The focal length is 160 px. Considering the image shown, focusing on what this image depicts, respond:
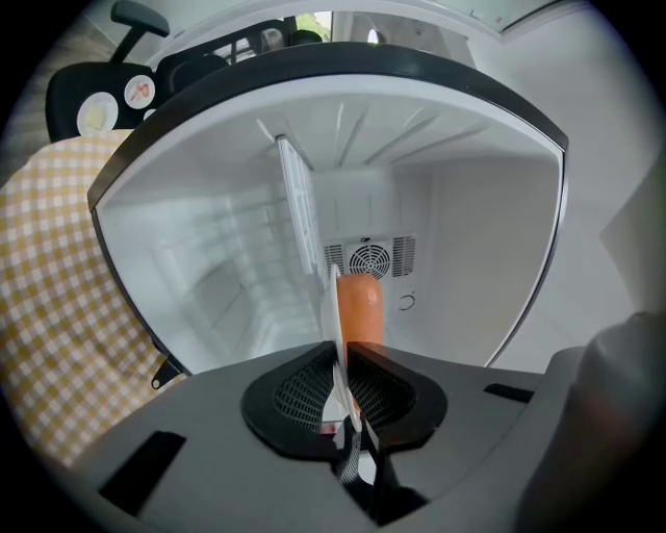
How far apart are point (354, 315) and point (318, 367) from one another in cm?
4.7

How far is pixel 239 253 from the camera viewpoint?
273mm

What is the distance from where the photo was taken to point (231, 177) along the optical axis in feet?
0.477

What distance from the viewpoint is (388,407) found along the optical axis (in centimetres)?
6.2

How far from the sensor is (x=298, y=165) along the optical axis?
115 millimetres

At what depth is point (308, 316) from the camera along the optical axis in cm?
36.5

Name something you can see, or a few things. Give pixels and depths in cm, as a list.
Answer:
- food (361, 305): 11.9 cm

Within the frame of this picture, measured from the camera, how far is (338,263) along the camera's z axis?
304 millimetres

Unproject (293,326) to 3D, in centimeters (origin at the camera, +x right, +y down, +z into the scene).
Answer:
(-10.7, 15.4, 37.4)

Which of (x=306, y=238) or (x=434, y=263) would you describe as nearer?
(x=306, y=238)

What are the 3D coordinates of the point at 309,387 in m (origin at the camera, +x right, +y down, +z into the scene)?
(-0.016, 0.071, 0.077)

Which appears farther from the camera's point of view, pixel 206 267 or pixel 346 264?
pixel 346 264

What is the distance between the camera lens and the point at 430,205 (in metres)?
0.261

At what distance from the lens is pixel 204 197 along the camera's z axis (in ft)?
0.587

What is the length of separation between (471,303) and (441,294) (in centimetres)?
8.0

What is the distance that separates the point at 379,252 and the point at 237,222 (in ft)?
0.889

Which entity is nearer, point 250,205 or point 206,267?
point 206,267

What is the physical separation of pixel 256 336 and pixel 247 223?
22.9 centimetres
